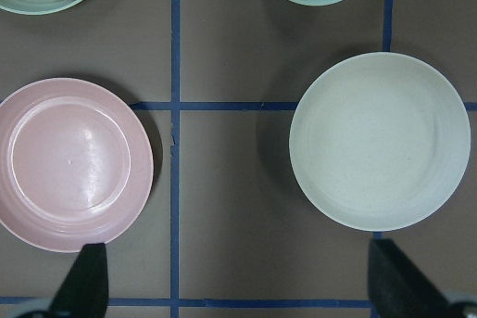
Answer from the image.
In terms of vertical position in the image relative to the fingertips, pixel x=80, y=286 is further down.
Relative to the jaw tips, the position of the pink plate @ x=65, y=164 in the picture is higher.
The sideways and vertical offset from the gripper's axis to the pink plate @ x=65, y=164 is 17.9 cm left and 6.3 cm down.
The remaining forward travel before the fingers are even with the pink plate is 34.9 cm.
